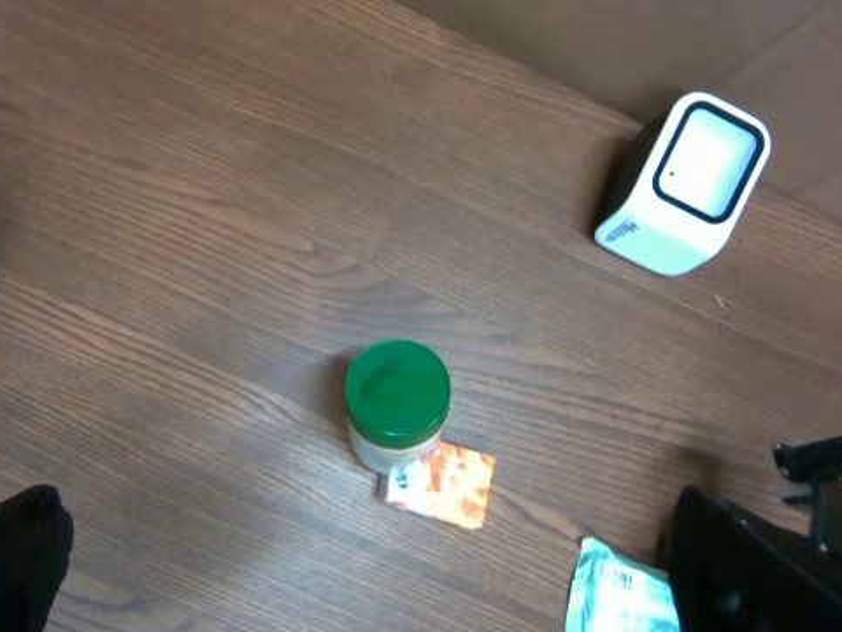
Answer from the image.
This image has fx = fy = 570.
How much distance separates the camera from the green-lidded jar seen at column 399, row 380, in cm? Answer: 35.5
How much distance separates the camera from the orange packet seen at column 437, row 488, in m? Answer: 0.404
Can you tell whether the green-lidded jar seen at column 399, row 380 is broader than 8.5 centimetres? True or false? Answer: false
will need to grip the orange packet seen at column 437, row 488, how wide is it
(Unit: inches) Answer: 2.7
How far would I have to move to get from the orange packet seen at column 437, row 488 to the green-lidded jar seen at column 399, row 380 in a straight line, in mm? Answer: 101
